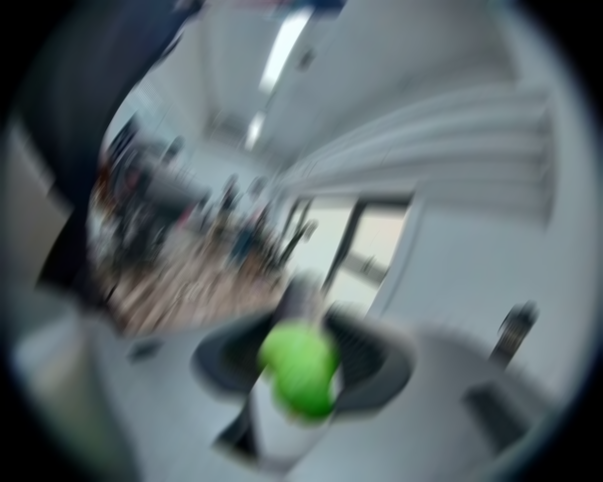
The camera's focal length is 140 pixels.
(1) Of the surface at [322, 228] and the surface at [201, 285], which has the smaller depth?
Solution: The surface at [201, 285].
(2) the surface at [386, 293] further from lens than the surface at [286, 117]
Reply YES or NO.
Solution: NO.
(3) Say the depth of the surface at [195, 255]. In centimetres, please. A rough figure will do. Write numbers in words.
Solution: Two hundred twenty centimetres.
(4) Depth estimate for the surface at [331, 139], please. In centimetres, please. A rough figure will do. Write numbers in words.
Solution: Two hundred thirty-six centimetres.
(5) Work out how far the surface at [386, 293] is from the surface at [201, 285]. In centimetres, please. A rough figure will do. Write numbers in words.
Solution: Two hundred three centimetres.
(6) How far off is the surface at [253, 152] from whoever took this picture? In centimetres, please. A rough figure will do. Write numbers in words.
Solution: Three hundred ninety-eight centimetres.
